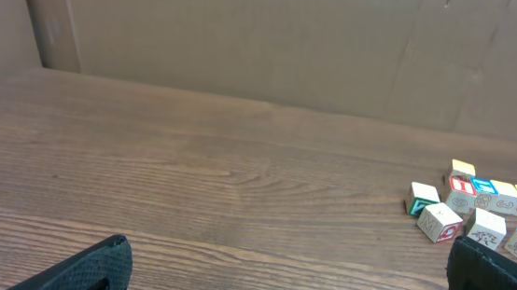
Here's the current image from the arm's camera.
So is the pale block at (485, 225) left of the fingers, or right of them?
Pretty sure it's right.
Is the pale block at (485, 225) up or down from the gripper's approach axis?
Move the gripper down.
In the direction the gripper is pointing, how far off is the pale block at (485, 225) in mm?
It's 189 millimeters.
